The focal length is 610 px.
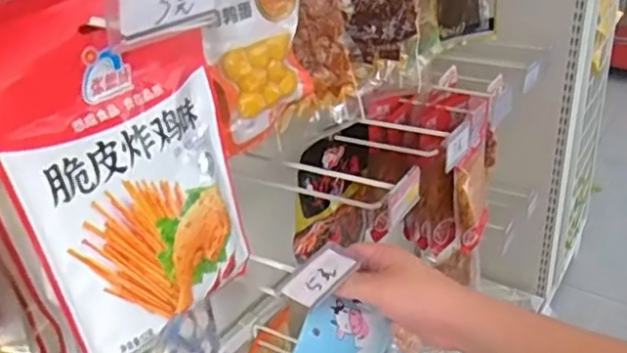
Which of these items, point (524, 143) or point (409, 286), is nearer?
point (409, 286)

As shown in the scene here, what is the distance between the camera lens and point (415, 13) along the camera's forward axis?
0.823 m

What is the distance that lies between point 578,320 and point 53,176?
1.507 metres

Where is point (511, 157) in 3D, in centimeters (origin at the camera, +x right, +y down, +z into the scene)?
(46.3, -4.2, 138.9)

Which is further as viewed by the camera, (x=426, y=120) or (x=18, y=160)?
(x=426, y=120)

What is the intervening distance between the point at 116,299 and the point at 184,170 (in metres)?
0.099

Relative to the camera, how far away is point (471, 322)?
0.519m

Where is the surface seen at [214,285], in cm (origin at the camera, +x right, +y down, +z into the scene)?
(-7.6, 8.5, 51.1)

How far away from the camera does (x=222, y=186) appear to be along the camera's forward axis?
512 millimetres

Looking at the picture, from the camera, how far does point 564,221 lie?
149.0 centimetres

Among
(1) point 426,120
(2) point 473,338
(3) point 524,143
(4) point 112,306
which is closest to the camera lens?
(4) point 112,306

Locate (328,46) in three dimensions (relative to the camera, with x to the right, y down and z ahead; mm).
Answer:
(19, -156, 736)

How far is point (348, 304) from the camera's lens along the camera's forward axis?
0.578 meters

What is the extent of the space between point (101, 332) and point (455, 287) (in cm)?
27.6

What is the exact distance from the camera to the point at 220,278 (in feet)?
1.693

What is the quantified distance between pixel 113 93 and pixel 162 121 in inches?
1.60

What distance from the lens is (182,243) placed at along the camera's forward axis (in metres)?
0.476

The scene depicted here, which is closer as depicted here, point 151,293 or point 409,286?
point 151,293

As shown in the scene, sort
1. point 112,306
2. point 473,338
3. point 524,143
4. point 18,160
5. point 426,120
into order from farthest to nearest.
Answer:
point 524,143 → point 426,120 → point 473,338 → point 112,306 → point 18,160

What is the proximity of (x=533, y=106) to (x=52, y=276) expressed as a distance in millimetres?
1064

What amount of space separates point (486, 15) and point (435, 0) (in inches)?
5.20

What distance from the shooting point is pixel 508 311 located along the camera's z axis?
1.699 ft

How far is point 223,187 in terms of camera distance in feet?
1.679
